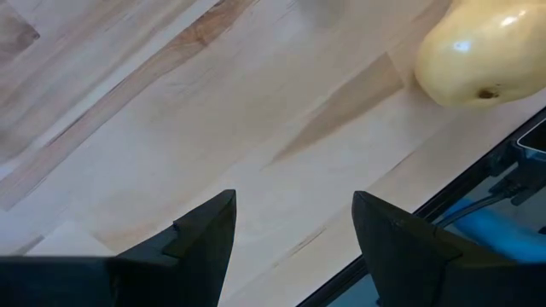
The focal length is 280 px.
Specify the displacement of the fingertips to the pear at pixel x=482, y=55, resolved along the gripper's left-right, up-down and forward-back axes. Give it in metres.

right by 0.104 meters, up by 0.056 meters and forward by 0.064 meters

